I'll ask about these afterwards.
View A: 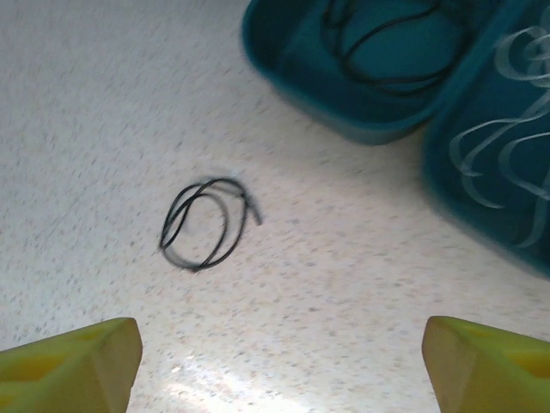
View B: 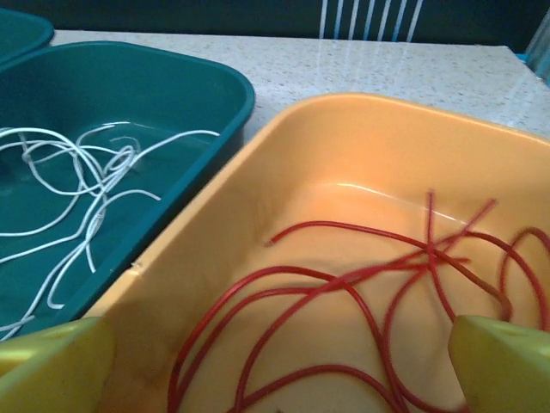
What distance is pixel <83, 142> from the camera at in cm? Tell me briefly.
25.2 cm from the camera.
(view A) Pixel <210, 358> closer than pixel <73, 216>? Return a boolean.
true
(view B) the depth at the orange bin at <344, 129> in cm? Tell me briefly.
20.1 cm from the camera.
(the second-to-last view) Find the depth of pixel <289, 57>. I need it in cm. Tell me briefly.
Roughly 31.3 cm.
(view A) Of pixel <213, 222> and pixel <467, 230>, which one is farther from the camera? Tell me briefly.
The more distant is pixel <213, 222>.
